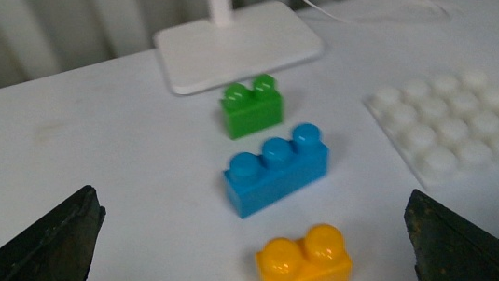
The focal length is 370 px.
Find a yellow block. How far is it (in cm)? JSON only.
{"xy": [304, 268], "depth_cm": 25.4}
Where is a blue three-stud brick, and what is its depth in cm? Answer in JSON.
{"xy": [256, 179], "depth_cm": 31.4}
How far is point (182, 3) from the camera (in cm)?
62.3
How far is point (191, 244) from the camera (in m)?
0.327
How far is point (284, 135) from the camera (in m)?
0.406
